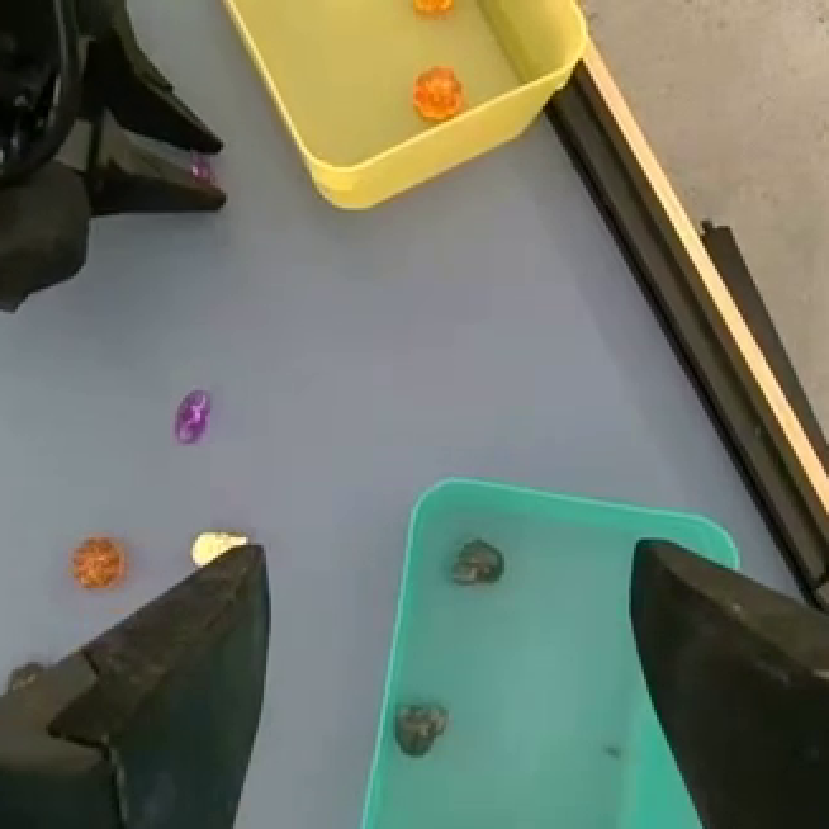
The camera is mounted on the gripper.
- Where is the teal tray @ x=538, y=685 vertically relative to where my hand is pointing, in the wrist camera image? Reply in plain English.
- That's 17.3cm down, gripper frame.
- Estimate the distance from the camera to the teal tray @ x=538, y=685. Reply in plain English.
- Somewhere near 37.3cm.
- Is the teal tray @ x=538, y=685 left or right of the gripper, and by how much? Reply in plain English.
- Close to 6.6cm right.
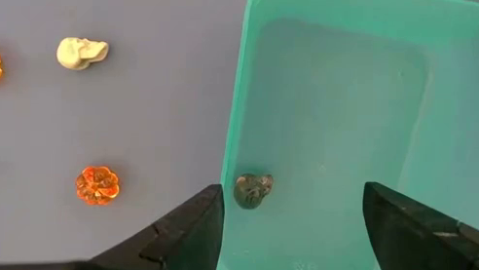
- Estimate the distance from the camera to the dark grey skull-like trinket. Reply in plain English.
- Somewhere near 19.4cm.
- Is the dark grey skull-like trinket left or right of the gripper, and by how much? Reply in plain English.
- Close to 1.7cm left.
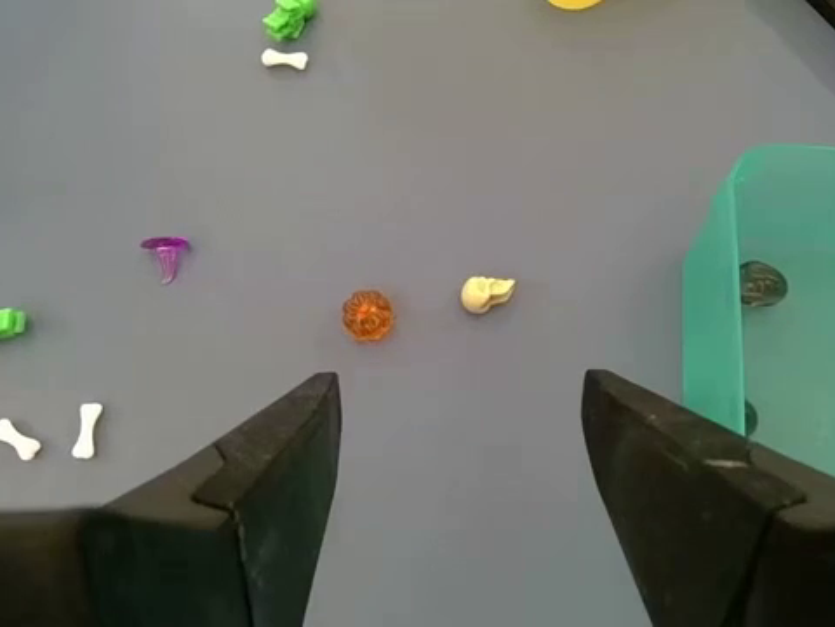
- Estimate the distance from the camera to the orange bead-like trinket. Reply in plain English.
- Somewhere near 25.8cm.
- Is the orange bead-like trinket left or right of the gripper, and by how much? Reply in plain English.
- Close to 2.9cm left.
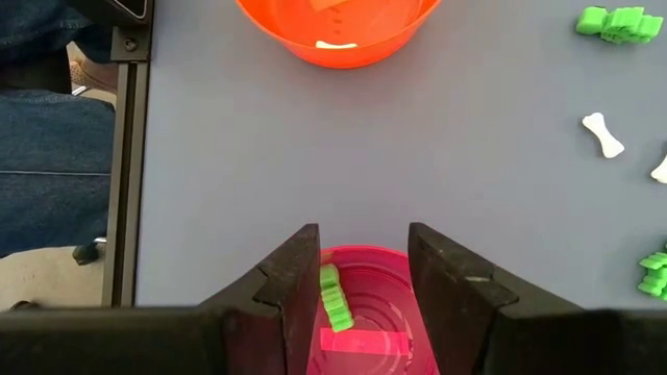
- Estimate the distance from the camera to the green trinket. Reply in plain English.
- Somewhere near 17.3cm.
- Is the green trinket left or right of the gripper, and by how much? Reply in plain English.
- Close to 1.0cm left.
